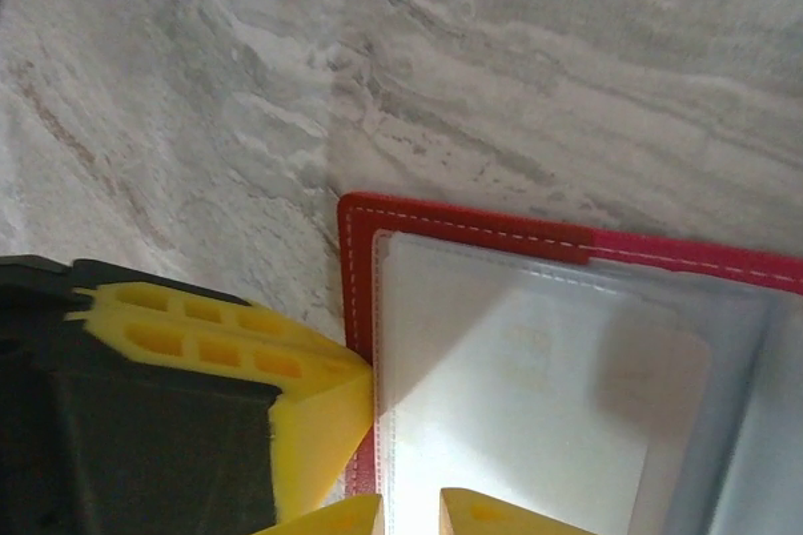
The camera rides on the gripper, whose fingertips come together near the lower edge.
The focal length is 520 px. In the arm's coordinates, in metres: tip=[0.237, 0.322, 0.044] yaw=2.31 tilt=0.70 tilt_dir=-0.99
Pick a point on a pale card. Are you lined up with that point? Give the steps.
Pale card: at (551, 425)
Going straight down, the gripper lands at: (479, 459)
Gap right in the image ~ 0.015 m
Gap up in the image ~ 0.013 m
Image right, in the arm's axes = (cos(yaw), sin(yaw)) = (cos(2.31), sin(2.31)) = (-0.674, 0.739)
Image up, in the arm's axes = (-sin(yaw), cos(yaw)) = (-0.739, -0.674)
Move = gap right * image right + gap up * image up = 0.015 * (-0.674, 0.739) + 0.013 * (-0.739, -0.674) = (-0.020, 0.002) m
Goal = tip + move = (0.237, 0.322) + (-0.020, 0.002) = (0.217, 0.324) m
Distance to move = sqrt((-0.020)**2 + 0.002**2) = 0.02010 m
Lined up (within 0.02 m)? 0.02010 >= 0.02, so no
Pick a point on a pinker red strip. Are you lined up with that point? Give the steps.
Pinker red strip: at (711, 258)
Going straight down, the gripper lands at: (479, 459)
Gap right in the image ~ 0.035 m
Gap up in the image ~ 0.046 m
Image right, in the arm's axes = (cos(yaw), sin(yaw)) = (cos(2.31), sin(2.31)) = (-0.674, 0.739)
Image up, in the arm's axes = (-sin(yaw), cos(yaw)) = (-0.739, -0.674)
Move = gap right * image right + gap up * image up = 0.035 * (-0.674, 0.739) + 0.046 * (-0.739, -0.674) = (-0.058, -0.005) m
Goal = tip + move = (0.237, 0.322) + (-0.058, -0.005) = (0.179, 0.317) m
Distance to move = sqrt((-0.058)**2 + (-0.005)**2) = 0.058 m
Lined up (within 0.02 m)? 0.058 >= 0.02, so no
